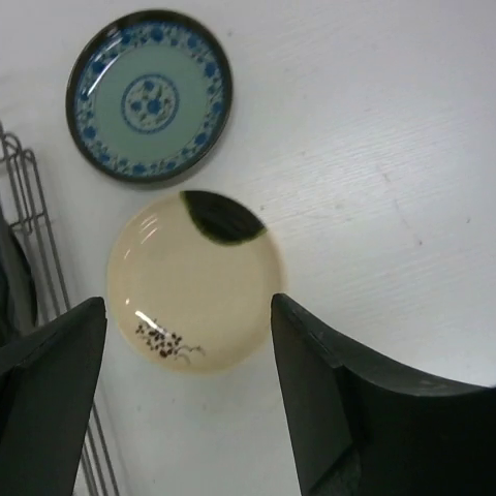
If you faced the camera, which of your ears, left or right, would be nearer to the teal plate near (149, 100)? right
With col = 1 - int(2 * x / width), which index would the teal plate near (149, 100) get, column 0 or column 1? column 1
